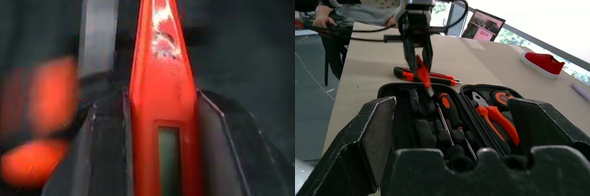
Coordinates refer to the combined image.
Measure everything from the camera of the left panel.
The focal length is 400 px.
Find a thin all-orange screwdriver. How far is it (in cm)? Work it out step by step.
Location: (160, 134)
Edge pixels: (131, 112), (197, 110)
Size in pixels = √((197 − 131)² + (112 − 110)²) = 66 px
Real size ≈ 1.5 cm
Distance = focal length × real size / size in pixels = 400 × 1.5 / 66 = 9.1 cm
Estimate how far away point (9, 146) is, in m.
0.14
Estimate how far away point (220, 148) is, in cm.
7.3
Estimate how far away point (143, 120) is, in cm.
8.5
